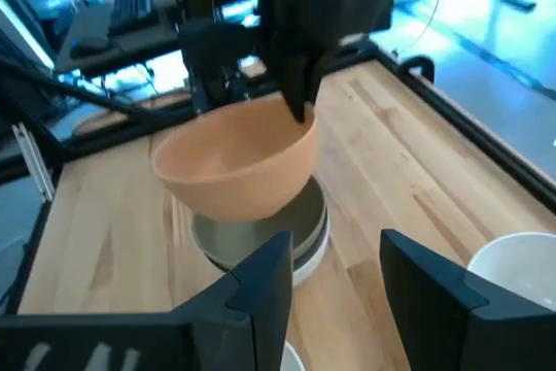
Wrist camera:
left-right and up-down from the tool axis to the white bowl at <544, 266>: right: 232 millimeters, then down: 142 millimeters
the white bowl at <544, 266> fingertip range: 335 millimeters
